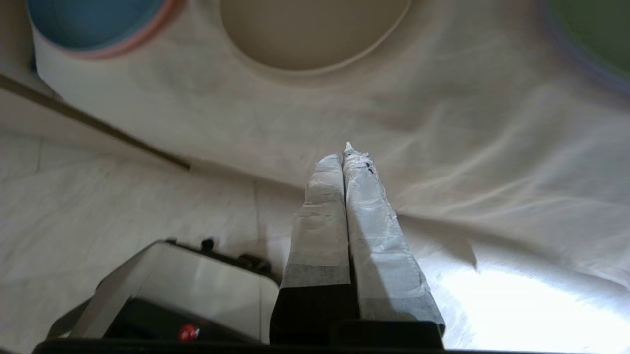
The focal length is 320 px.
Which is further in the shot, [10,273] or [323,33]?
[10,273]

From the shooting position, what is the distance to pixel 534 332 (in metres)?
0.593

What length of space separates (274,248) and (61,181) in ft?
2.536

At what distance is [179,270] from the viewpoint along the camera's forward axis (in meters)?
0.544

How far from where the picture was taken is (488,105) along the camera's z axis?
261 millimetres

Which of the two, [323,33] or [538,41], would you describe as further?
[323,33]

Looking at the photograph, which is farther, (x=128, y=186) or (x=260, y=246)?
(x=128, y=186)

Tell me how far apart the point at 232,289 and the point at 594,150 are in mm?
492

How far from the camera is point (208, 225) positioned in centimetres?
82.9

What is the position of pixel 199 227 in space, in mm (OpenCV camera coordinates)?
(-312, 131, 837)

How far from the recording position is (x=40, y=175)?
1028 millimetres

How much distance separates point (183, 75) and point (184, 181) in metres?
0.596

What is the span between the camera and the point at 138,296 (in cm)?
55.5

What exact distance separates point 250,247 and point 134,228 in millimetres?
376

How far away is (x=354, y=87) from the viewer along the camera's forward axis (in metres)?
0.290

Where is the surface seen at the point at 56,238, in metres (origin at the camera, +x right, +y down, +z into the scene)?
(-0.795, 0.185, 0.954)

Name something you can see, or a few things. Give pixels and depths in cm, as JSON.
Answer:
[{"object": "cream-beige plate", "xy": [310, 34], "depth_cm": 31.1}]

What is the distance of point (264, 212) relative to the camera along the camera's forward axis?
2.572 feet
